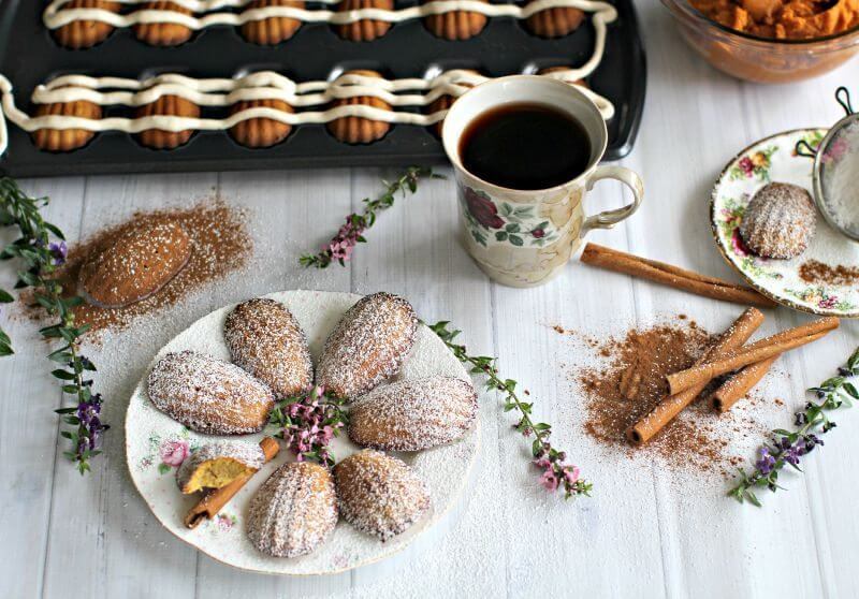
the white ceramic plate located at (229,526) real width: 193 mm.
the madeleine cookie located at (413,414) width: 39 mm.
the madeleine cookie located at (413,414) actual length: 71 mm.
